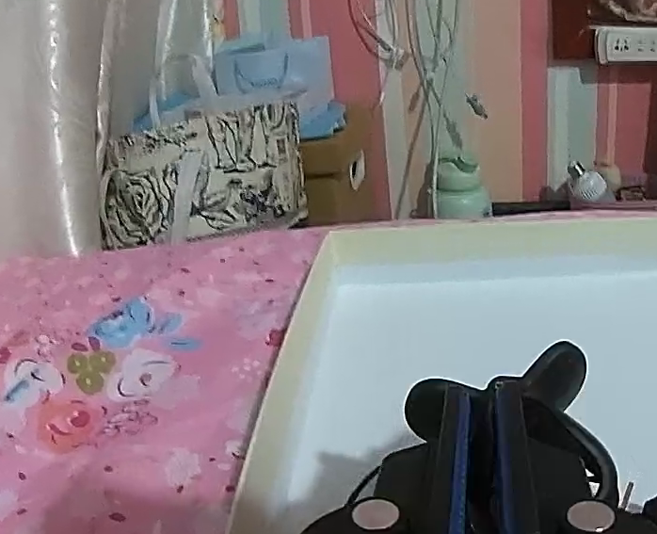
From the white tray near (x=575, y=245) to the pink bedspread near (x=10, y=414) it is 30.4 cm.
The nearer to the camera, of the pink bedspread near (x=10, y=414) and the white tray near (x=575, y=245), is the pink bedspread.
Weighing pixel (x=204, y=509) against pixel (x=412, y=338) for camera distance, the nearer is pixel (x=204, y=509).
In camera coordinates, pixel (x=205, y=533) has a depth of 19.3 cm.
